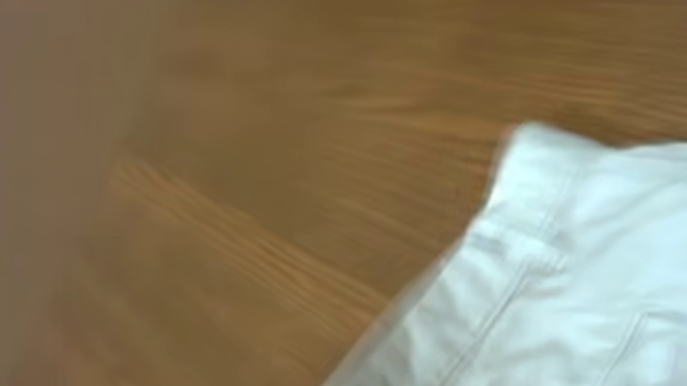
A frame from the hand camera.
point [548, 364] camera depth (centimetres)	26.2
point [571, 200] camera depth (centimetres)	28.9
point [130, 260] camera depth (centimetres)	58.5
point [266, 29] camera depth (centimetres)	55.6
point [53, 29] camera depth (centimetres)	64.5
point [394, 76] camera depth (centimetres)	41.9
